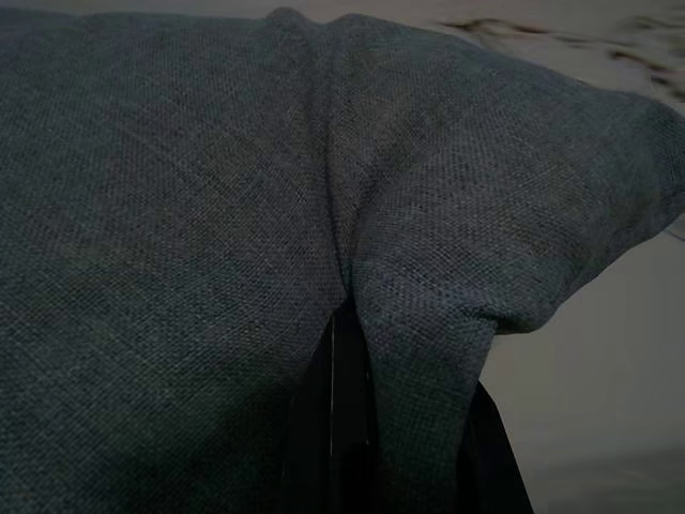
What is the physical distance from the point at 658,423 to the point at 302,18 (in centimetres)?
35.7

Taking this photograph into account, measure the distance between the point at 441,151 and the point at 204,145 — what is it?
0.06 m

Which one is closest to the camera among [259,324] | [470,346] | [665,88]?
[470,346]

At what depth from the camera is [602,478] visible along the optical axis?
30.0 centimetres

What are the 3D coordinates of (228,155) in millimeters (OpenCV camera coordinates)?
(-28, -24, 108)

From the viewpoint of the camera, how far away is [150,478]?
75 millimetres

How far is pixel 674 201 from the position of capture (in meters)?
0.12

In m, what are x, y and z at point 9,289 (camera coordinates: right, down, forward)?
(-0.064, 0.008, 0.082)

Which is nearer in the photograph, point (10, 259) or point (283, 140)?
point (10, 259)

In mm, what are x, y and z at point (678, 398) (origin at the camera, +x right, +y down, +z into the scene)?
(251, 111, 322)

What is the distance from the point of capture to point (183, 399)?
0.08 metres

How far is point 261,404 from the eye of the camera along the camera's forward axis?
0.09 m

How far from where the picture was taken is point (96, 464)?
0.07m

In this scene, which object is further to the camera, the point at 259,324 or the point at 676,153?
the point at 676,153

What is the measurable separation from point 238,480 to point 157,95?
96mm

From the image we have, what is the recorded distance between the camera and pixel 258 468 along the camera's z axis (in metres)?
0.09

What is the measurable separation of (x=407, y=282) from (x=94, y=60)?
0.12 metres

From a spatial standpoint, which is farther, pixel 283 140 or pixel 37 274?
pixel 283 140

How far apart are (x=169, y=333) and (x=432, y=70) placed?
94 millimetres

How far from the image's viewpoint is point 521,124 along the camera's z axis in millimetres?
98

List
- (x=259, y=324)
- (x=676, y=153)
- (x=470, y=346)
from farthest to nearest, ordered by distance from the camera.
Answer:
(x=676, y=153) > (x=259, y=324) > (x=470, y=346)

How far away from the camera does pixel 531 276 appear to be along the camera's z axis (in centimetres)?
7.6

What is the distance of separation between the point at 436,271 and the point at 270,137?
0.07 metres
